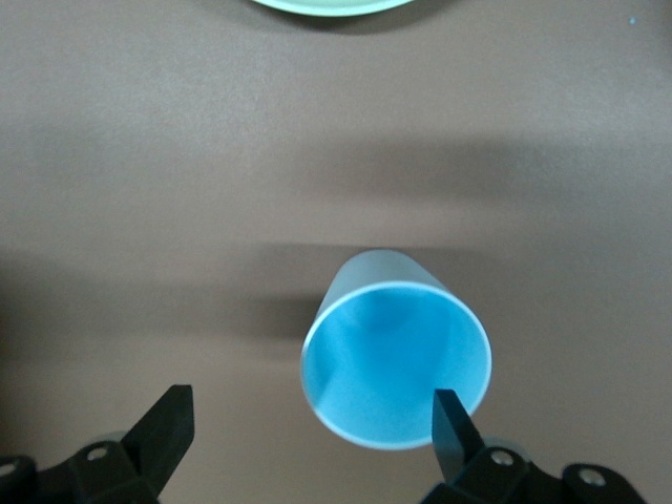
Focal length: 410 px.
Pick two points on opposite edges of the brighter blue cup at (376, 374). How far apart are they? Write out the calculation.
Actual size ≈ 7.5 cm
Endpoints: (330, 429), (448, 291)
Apparent size = √((448 - 330)² + (429 - 291)²) = 182 px
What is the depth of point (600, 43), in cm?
20.2
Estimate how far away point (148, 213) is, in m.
0.230
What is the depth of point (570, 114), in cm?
21.2
